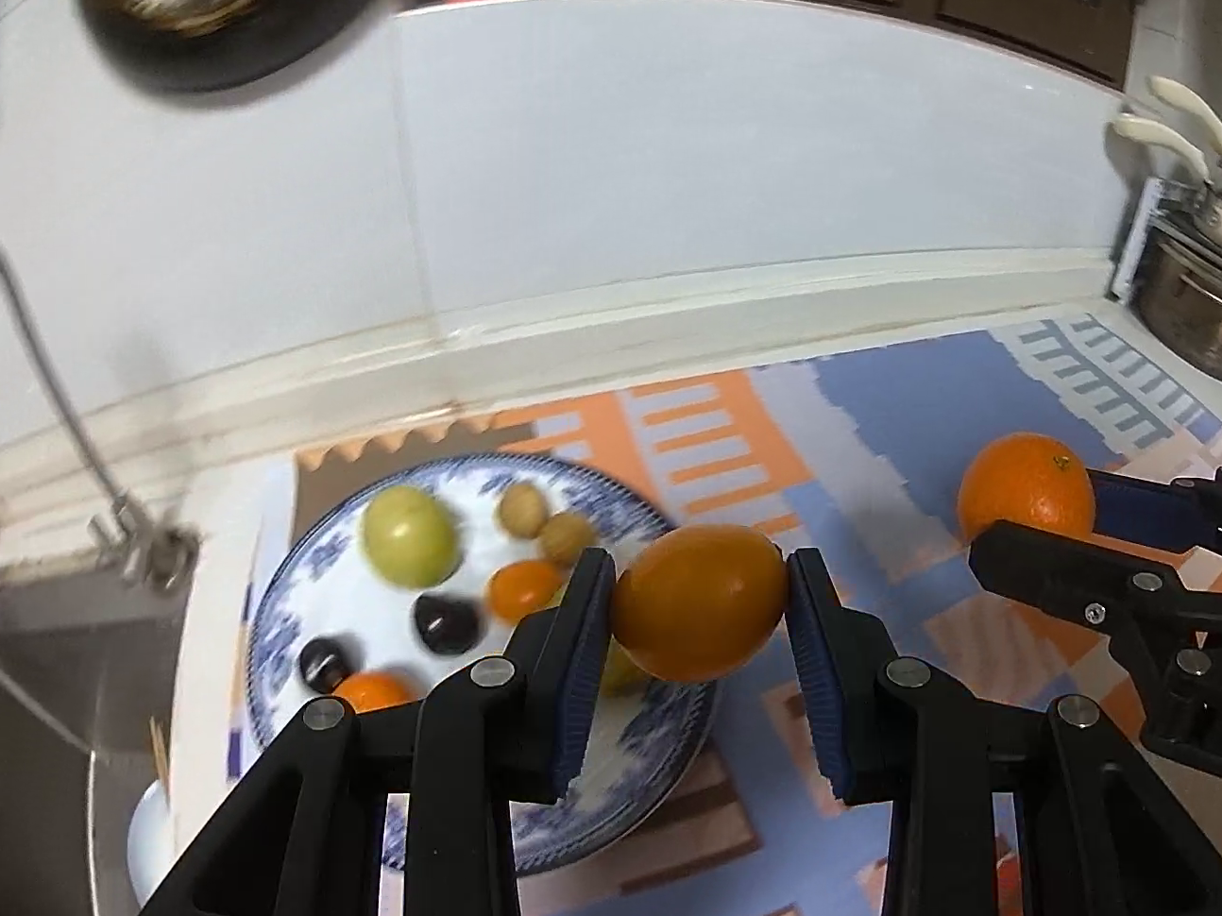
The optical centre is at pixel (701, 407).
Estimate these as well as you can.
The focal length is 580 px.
**I need the 3D location of the green apple in the camera's coordinate frame (x right, y down, z forward). What is it in inches?**
[-5.0, 2.0, 9.0]

